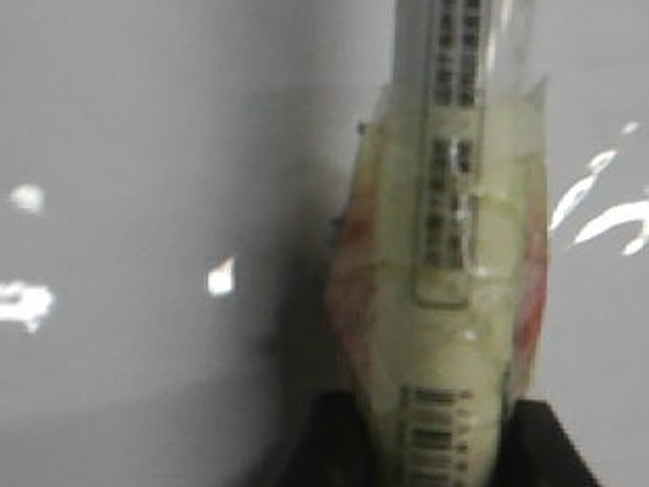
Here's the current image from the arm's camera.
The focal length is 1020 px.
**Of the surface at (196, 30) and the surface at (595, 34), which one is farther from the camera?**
surface at (595, 34)

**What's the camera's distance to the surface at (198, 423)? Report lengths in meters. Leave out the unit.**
0.129

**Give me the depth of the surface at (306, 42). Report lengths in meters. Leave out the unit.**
0.130

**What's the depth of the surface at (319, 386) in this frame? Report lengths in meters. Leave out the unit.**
0.133

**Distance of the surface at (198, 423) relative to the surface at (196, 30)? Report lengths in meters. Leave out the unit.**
0.048

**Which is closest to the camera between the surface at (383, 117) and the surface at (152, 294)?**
surface at (383, 117)

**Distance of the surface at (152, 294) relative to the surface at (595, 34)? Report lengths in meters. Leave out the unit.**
0.072

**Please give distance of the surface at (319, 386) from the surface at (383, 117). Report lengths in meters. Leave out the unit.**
0.044

